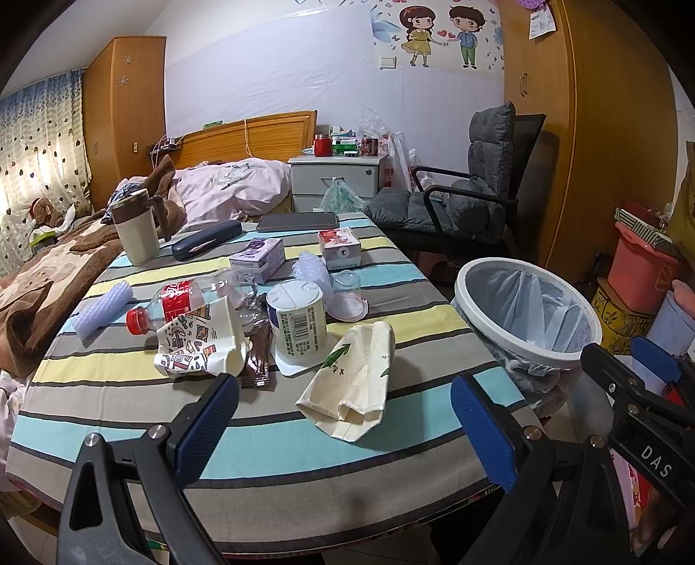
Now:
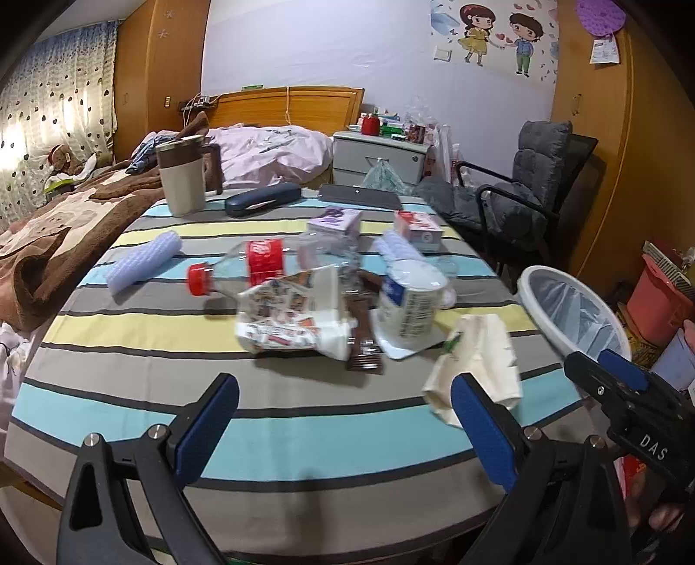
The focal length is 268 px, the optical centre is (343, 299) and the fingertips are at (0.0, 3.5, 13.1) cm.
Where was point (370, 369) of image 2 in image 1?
[261, 386]
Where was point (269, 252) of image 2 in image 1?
[177, 293]
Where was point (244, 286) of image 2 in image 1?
[163, 324]
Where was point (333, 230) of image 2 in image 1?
[249, 262]
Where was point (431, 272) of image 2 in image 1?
[309, 290]
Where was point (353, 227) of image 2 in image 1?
[270, 256]
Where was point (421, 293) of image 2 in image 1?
[288, 312]
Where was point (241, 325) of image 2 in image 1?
[159, 355]
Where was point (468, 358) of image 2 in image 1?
[357, 369]
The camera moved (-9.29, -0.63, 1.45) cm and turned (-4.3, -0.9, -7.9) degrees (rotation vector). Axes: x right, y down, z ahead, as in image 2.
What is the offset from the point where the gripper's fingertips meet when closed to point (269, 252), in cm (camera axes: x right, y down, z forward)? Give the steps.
Match in image 1: (177, 293)
Lens distortion: too large to triangulate
Estimated depth ≈ 20.9 cm
Right of the camera ≈ -6.0 cm
Down from the camera ≈ -3.8 cm
From the fingertips = (right, down, depth) − fingertips = (-6.0, -3.8, 20.9) − (0.0, 3.5, 13.1) = (-6.0, -7.3, 7.8) cm
Between the fingers? no
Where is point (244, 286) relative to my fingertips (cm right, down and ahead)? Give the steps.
Match in image 1: (163, 324)
Lens distortion: too large to triangulate
Estimated depth ≈ 20.8 cm
Right of the camera ≈ -8.1 cm
Down from the camera ≈ -1.1 cm
From the fingertips = (right, down, depth) − fingertips = (-8.1, -1.1, 20.8) − (0.0, 3.5, 13.1) = (-8.1, -4.6, 7.7) cm
Between the fingers? no
